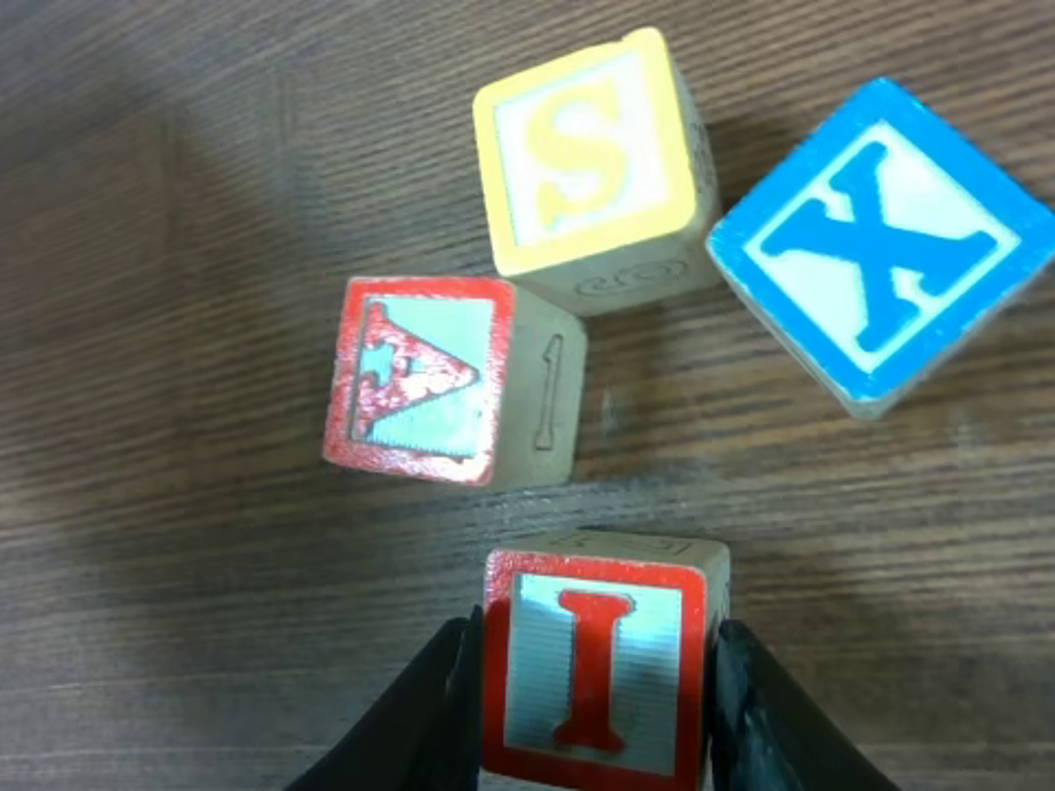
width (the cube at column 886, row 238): 31 mm.
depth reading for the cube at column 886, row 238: 84 mm.
